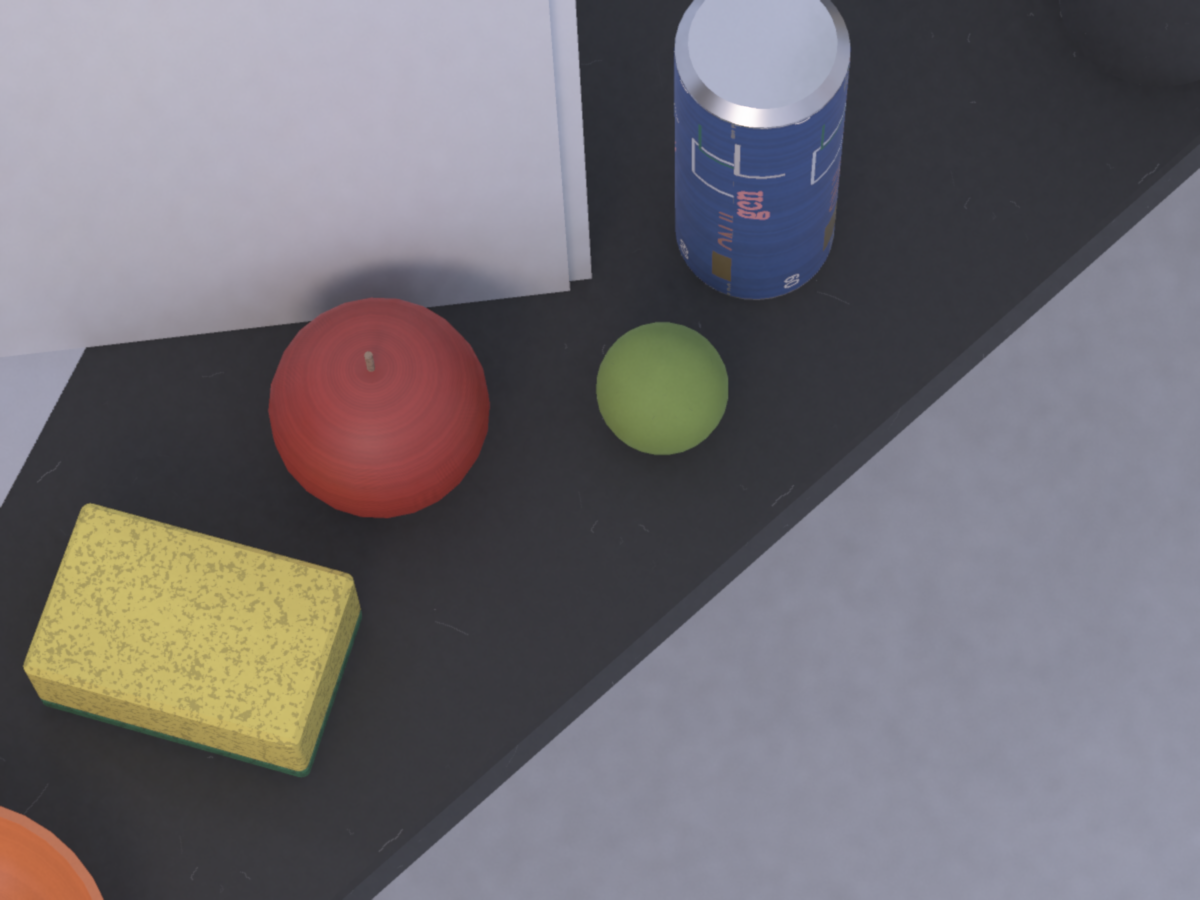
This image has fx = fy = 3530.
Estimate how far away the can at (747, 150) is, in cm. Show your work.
True span ≈ 5.2 cm
Opposite edges: (675, 150), (841, 150)
Span in pixels = 841 - 675 = 166 px
Distance from the camera = focal length * true span / span in pixels = 3530 * 5.2 / 166 = 110.6 cm
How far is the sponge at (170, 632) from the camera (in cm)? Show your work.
True span ≈ 9.5 cm
Opposite edges: (48, 598), (340, 680)
Span in pixels = sqrt((340 - 48)^2 + (680 - 598)^2) = 303 px
Distance from the camera = focal length * true span / span in pixels = 3530 * 9.5 / 303 = 110.7 cm
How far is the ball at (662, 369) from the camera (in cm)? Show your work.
True span ≈ 4.2 cm
Opposite edges: (662, 323), (662, 454)
Span in pixels = 454 - 323 = 131 px
Distance from the camera = focal length * true span / span in pixels = 3530 * 4.2 / 131 = 113.2 cm
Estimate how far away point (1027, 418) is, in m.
1.907
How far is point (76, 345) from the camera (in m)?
1.173
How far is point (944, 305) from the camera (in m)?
1.174
